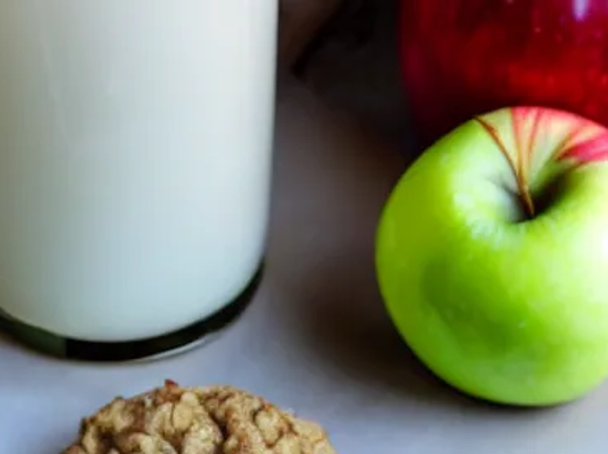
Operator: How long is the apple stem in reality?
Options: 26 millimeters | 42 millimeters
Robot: 26 millimeters
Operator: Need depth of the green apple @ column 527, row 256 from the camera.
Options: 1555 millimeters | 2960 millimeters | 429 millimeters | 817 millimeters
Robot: 429 millimeters
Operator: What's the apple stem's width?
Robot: 2 millimeters
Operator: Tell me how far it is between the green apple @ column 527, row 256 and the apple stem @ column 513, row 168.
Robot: 28 millimeters
